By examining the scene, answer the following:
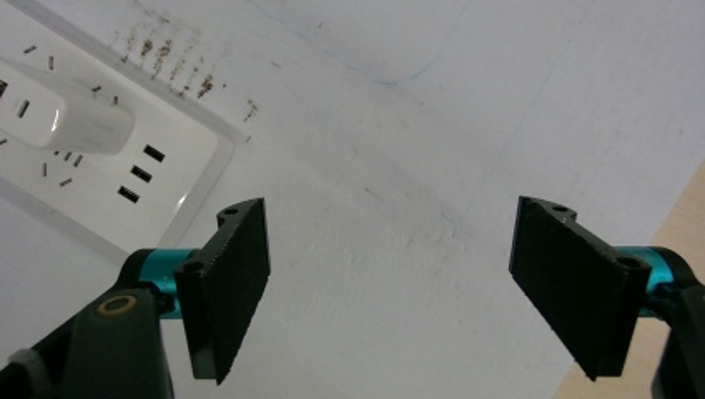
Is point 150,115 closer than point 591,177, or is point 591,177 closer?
point 150,115

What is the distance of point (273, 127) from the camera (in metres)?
0.24

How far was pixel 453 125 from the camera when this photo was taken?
9.45 inches

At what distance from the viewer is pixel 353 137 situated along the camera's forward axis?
0.782 feet

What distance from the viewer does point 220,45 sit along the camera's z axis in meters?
0.23

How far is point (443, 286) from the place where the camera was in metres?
0.24

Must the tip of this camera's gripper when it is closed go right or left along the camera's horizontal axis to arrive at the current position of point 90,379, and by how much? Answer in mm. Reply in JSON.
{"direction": "left", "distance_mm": 43}

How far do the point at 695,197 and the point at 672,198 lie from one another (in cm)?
1.8

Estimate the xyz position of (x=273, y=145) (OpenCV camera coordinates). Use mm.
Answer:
(-51, -35, 237)

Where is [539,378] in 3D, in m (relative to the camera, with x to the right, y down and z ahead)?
(0.129, 0.123, 0.246)

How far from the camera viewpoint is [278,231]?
0.782ft

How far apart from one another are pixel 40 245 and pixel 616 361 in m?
0.30

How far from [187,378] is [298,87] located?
206mm

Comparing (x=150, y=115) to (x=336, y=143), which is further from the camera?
(x=336, y=143)

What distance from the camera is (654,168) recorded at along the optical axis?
24.5 centimetres

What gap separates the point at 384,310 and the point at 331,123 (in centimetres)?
12.9

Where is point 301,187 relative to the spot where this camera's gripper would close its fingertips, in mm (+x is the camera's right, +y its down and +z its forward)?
(-42, -14, 126)

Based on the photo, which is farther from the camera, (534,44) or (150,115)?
(534,44)

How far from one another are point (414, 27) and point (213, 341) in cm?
23.0

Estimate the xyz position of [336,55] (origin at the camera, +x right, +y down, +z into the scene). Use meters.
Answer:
(-0.010, -0.094, 0.236)

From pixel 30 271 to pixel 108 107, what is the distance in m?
0.13

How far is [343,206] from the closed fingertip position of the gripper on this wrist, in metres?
0.13

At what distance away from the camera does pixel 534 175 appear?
0.24 metres

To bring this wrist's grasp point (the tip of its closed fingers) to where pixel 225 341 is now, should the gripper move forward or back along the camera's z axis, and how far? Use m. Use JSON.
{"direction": "back", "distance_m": 0.040}

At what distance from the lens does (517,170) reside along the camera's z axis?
24.2 centimetres
